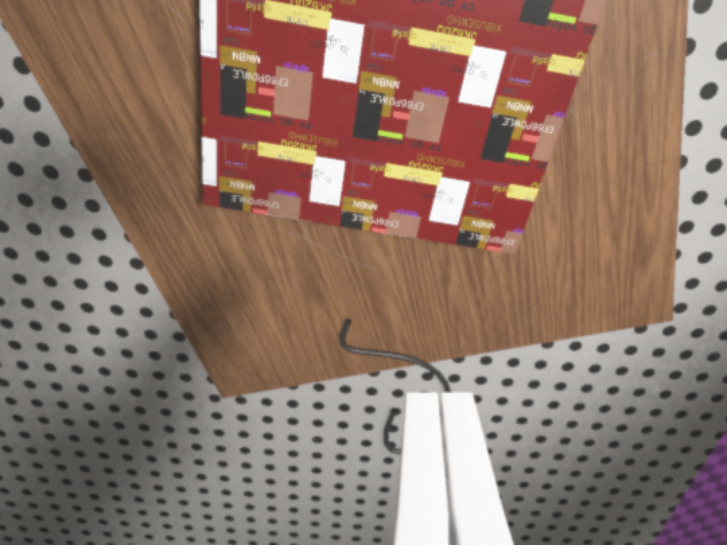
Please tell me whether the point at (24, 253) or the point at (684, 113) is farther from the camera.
the point at (24, 253)
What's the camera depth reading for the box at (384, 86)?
~30.0 cm
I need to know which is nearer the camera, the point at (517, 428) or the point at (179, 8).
the point at (179, 8)
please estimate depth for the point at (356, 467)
~54.5 cm
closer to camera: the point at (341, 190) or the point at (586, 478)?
the point at (341, 190)
